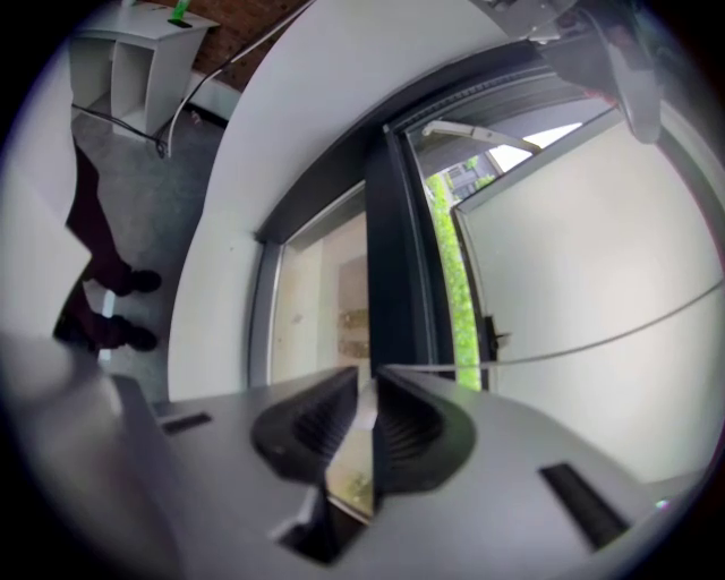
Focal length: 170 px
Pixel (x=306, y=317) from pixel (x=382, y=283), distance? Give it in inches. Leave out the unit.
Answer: 25.0
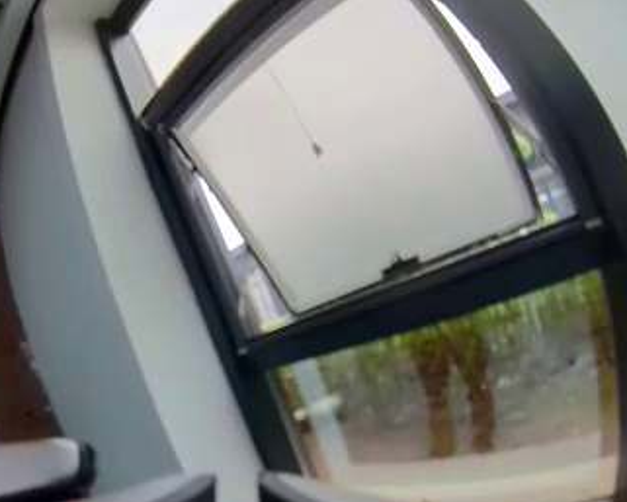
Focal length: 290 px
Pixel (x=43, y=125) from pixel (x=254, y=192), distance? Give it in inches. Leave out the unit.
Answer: 29.8
